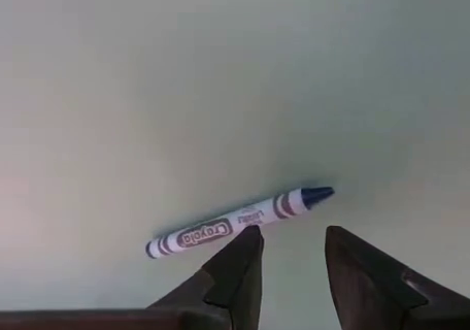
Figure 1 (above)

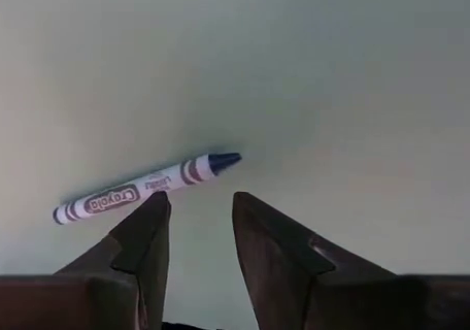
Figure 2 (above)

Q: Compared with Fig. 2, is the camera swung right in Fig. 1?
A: no
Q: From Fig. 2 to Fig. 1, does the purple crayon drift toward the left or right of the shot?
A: right
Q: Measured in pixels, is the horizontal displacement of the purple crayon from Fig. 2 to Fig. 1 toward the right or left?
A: right
